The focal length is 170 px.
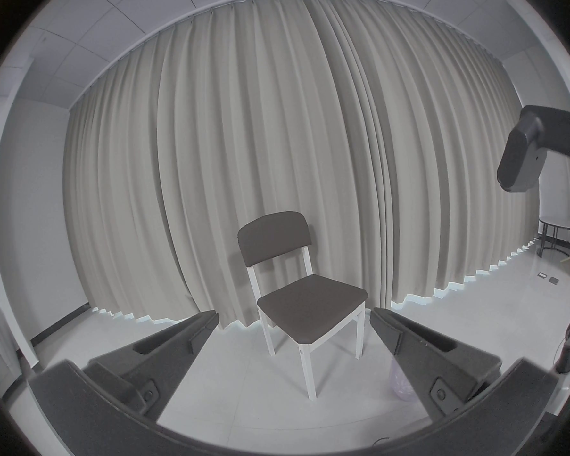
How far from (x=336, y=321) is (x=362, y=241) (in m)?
0.643

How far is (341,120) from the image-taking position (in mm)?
838

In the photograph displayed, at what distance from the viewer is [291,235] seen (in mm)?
854

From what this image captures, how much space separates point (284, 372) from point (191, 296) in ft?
2.973

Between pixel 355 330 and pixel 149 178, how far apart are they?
1801 mm

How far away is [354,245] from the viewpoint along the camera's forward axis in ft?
3.124

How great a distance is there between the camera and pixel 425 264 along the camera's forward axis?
3.125 feet

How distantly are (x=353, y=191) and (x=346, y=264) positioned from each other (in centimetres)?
46.8

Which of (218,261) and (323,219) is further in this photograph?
(218,261)

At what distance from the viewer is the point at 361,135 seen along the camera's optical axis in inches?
33.18

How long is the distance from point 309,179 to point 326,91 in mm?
580

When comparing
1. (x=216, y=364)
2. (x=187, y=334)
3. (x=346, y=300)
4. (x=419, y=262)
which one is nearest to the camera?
(x=187, y=334)

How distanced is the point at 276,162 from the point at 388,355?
1.256m

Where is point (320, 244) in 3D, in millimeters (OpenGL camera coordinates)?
(217, -102, -988)

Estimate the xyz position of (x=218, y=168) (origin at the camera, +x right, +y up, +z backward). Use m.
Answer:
(-0.416, 0.373, -0.968)

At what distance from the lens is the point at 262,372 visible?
28.14 inches

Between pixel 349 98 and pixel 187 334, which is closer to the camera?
pixel 187 334

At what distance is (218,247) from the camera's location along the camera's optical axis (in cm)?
105.2

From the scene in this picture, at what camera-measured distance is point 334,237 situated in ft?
3.205

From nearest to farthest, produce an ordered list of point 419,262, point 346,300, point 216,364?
point 346,300
point 216,364
point 419,262

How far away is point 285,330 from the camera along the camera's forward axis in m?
0.513

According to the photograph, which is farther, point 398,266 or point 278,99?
point 398,266

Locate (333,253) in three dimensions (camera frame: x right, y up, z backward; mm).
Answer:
(294, -154, -985)
